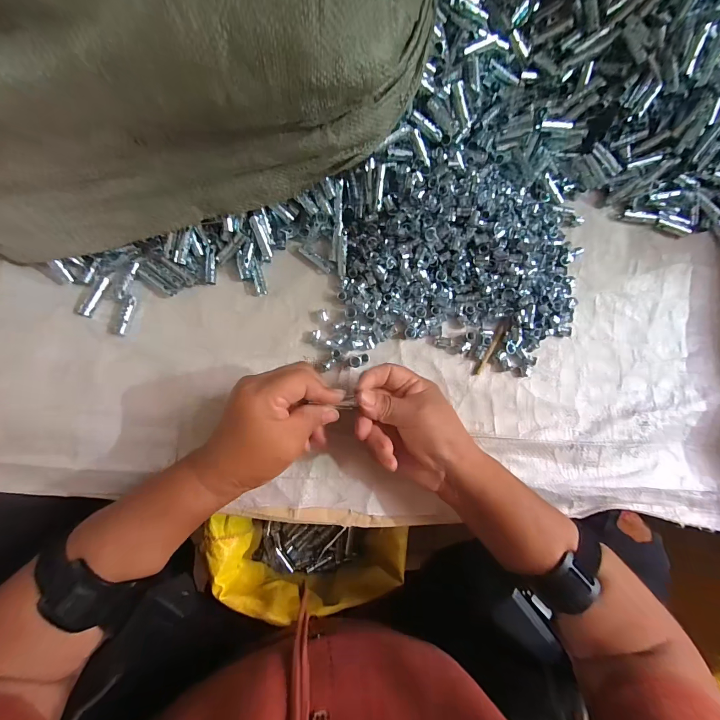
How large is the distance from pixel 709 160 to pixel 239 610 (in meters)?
0.695

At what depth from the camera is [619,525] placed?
13.56 inches

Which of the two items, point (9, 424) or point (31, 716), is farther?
point (9, 424)

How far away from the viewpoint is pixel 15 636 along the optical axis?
0.227 m

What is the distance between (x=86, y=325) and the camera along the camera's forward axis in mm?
321

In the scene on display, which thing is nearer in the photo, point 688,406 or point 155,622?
point 155,622

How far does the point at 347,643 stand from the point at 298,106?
41.5 centimetres

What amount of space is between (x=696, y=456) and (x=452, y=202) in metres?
0.378

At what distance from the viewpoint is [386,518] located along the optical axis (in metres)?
0.337

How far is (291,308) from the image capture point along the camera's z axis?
35.2cm

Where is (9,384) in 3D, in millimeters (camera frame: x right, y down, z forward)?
(-309, 22, 308)

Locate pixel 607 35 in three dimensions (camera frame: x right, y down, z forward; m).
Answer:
(0.253, -0.332, 0.357)

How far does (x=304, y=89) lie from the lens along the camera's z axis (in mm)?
214

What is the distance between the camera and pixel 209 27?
16.8 cm

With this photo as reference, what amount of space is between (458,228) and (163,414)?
0.324 metres

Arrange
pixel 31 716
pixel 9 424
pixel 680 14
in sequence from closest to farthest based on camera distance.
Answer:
pixel 31 716 → pixel 9 424 → pixel 680 14

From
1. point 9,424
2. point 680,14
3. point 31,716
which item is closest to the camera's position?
point 31,716

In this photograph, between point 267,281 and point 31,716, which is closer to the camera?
point 31,716

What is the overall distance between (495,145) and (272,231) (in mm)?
256

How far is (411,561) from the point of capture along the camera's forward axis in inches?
19.88

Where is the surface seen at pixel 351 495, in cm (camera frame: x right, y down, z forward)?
(-0.8, 13.1, 33.7)

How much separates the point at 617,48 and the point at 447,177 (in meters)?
0.239

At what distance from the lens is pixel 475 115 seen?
13.99 inches
